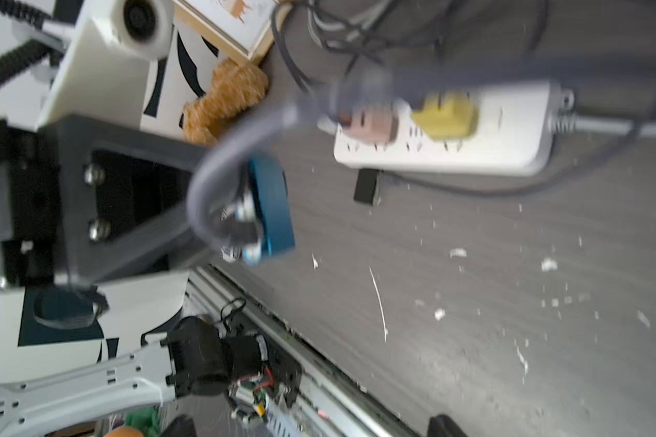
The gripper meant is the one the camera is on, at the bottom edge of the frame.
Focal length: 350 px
The white power strip seen at (510, 143) sits 265 mm from the gripper's fingertips.
